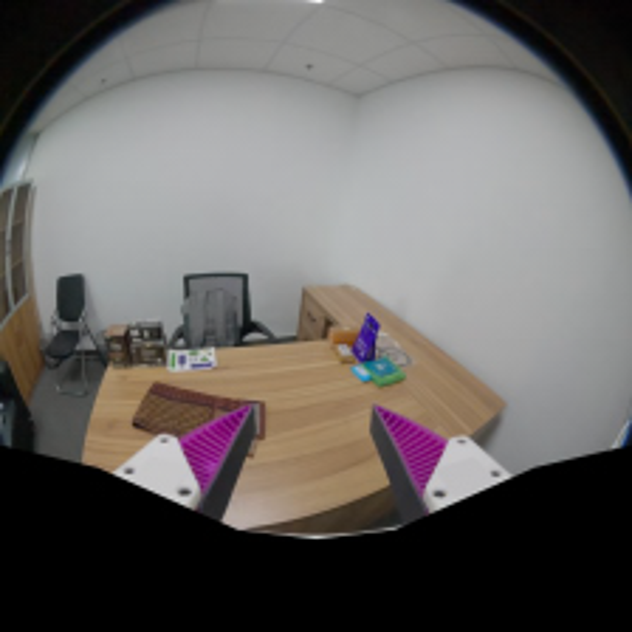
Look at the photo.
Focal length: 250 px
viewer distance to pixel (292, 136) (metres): 1.60
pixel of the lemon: Can't see any lemon
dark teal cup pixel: No dark teal cup in this image
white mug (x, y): Not found
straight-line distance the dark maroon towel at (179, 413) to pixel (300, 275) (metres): 1.73
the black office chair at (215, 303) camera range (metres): 1.29
